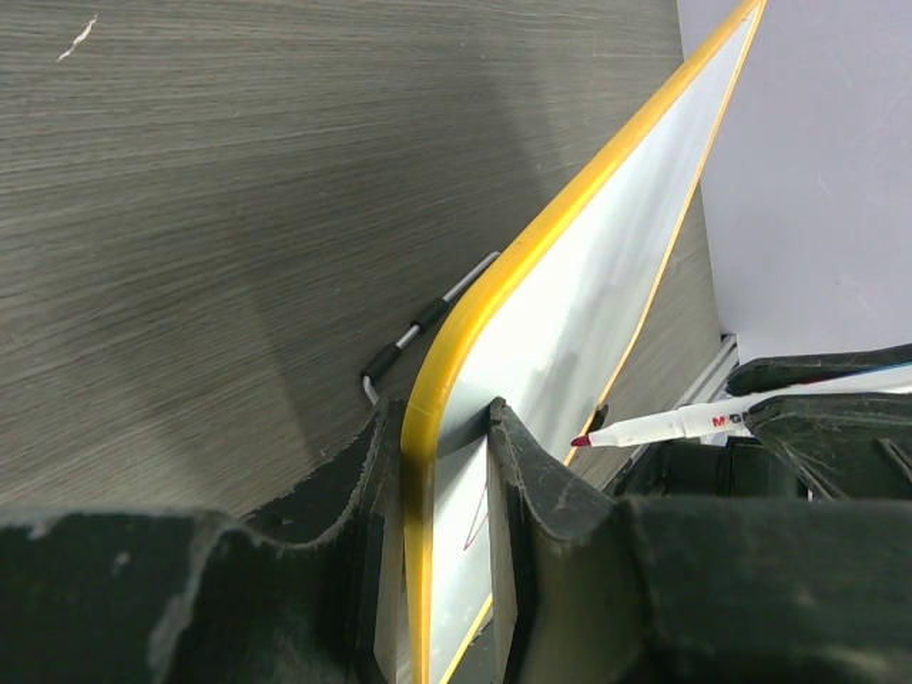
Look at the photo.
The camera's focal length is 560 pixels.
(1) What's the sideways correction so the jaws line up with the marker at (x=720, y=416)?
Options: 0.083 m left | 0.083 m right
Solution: 0.083 m right
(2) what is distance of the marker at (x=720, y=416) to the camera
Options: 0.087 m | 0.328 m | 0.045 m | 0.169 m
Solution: 0.169 m
